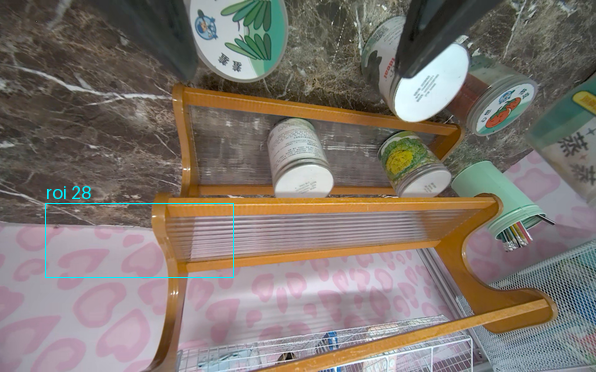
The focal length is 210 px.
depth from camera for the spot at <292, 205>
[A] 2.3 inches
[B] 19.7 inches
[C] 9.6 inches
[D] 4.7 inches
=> [C]
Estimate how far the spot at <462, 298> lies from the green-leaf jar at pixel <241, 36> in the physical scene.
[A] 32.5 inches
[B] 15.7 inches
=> [A]
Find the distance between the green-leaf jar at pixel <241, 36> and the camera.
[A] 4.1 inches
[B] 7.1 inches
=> [B]
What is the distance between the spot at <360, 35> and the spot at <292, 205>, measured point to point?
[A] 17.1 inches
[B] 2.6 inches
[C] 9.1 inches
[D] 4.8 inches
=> [C]
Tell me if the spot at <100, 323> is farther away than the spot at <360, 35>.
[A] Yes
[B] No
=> [A]
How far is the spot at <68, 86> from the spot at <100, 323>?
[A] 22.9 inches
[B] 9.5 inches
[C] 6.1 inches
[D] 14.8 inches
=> [D]
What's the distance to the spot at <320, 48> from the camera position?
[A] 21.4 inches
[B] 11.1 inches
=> [B]
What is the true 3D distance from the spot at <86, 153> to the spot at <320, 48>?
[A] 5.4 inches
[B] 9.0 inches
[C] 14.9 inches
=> [C]
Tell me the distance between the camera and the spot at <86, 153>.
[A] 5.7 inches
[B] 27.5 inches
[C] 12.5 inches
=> [C]
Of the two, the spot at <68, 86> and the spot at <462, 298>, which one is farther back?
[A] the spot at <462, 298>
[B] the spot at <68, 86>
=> [A]
